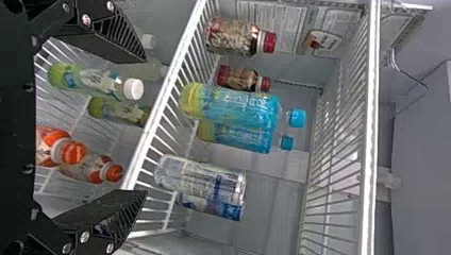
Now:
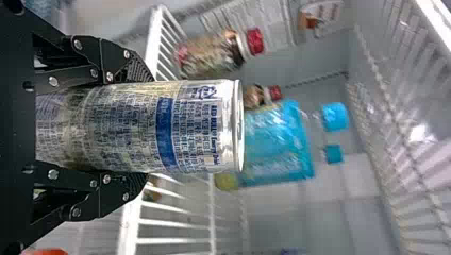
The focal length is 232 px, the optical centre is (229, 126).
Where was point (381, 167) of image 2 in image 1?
[313, 165]
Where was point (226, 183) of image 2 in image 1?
[205, 134]
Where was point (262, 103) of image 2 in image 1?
[253, 86]
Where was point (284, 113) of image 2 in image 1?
[269, 102]
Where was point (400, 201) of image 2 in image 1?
[313, 192]
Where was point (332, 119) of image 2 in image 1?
[295, 118]
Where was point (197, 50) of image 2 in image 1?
[226, 30]
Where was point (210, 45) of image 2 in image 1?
[237, 32]
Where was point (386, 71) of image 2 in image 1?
[344, 101]
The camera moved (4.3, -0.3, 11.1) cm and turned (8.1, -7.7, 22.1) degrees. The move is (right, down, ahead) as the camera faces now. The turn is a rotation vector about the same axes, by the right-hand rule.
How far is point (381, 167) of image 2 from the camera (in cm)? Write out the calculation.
In image 1: (313, 165)
Lens distortion: small
With the camera's turn undone = (313, 165) rotated by (-8.1, 7.7, -22.1) degrees = (368, 158)
Parallax in x = 368 - 381 = -13 px
Pixels from centre = 368 - 229 = 139 px
Depth = (focal length * move right - pixels from centre * move ahead) / parallax = (232 * 4.3 - 139 * 11.1) / (-13) = (997.6 - 1542.9) / (-13) = -545.3 / (-13) = 41.9 cm
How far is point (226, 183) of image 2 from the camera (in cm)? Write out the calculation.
In image 1: (205, 134)
Lens distortion: small
With the camera's turn undone = (205, 134) rotated by (-8.1, 7.7, -22.1) degrees = (247, 169)
Parallax in x = 247 - 226 = 21 px
Pixels from centre = 247 - 229 = 18 px
Depth = (focal length * move right - pixels from centre * move ahead) / parallax = (232 * 4.3 - 18 * 11.1) / 21 = (997.6 - 199.8) / 21 = 797.8 / 21 = 38.0 cm
